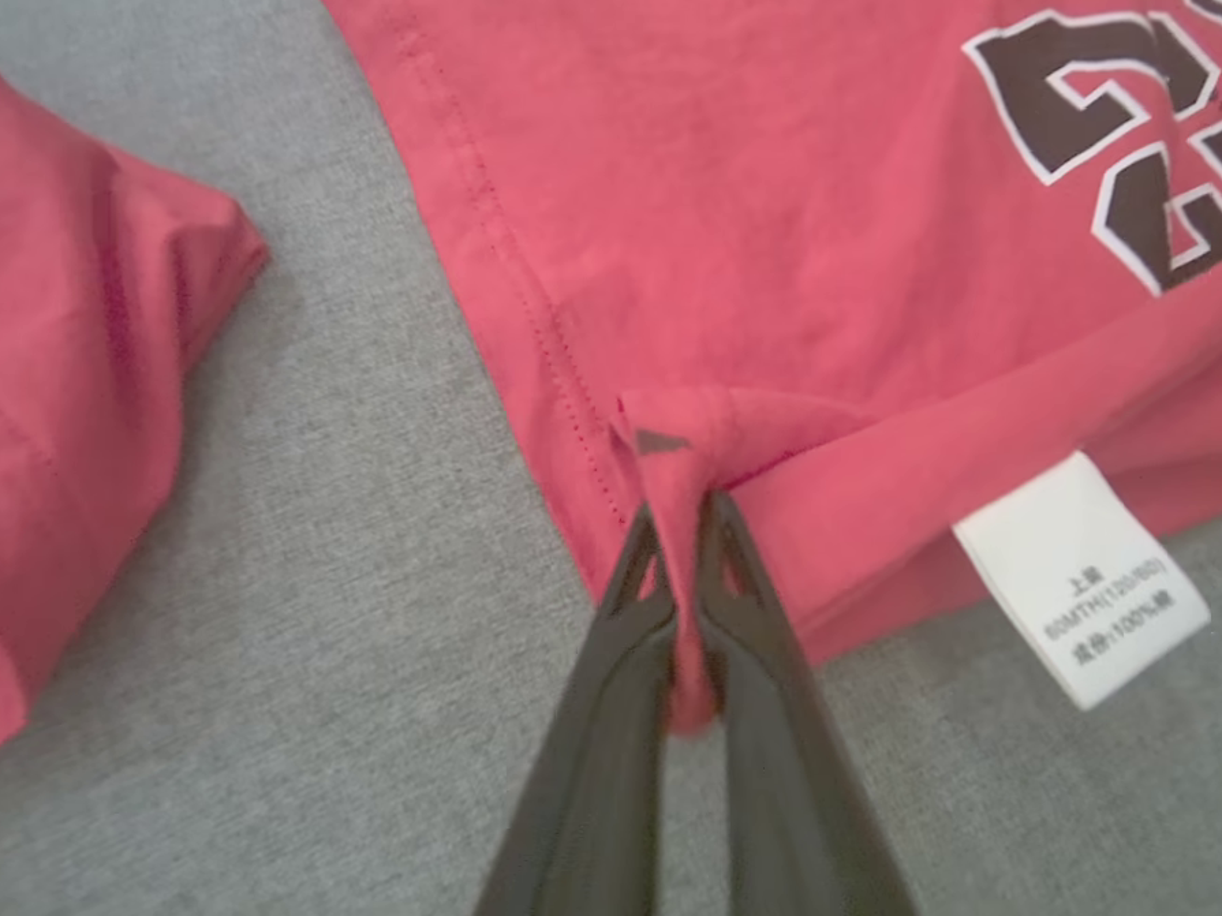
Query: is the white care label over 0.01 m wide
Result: yep
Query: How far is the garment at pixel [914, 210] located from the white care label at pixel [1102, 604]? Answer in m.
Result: 0.095
